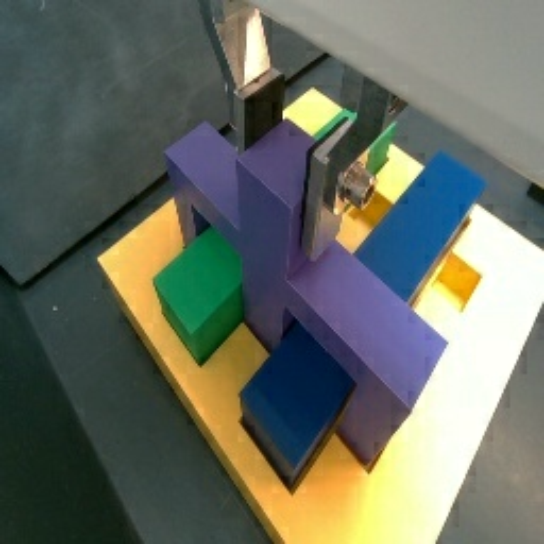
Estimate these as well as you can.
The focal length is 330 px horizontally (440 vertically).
[request] I'd like the distance from the camera to the point at (217, 243). Report lengths in millimeters.
[reply] Roughly 200 mm.
[request] I want to know how far the point at (385, 47) is from the camera. Report lengths in millimeters.
[reply] Roughly 66 mm.
[request] Depth estimate for the point at (491, 202), please. Report lengths in millimeters.
[reply] Roughly 333 mm.
[request] How far is the point at (485, 387) from where the picture was taken (millimeters)?
[reply] Roughly 189 mm.
[request] What distance is there between the point at (232, 430) and the point at (485, 387) (millimeters)?
[reply] Roughly 145 mm.
[request] Please tell me the depth of the point at (41, 436) as seen from the camera. Report lengths in millimeters.
[reply] Roughly 184 mm.
[request] Find the distance between the point at (232, 430) and the camera. Report lengths in millimeters.
[reply] Roughly 179 mm.
[request] camera to the point at (162, 474) distance pls
Report lengths in millimeters.
[reply] Roughly 218 mm.
